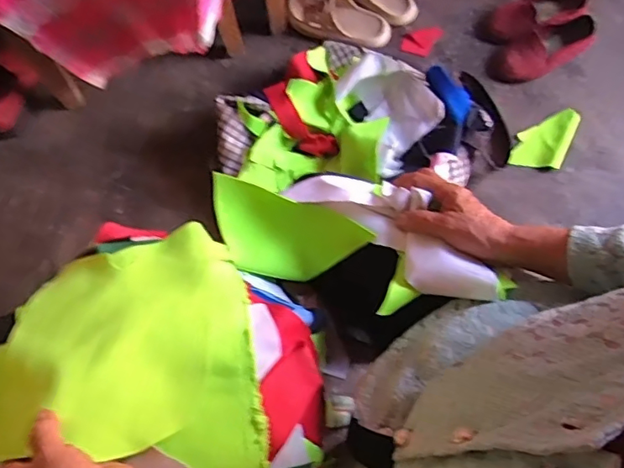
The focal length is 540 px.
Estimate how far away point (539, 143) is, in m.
1.09
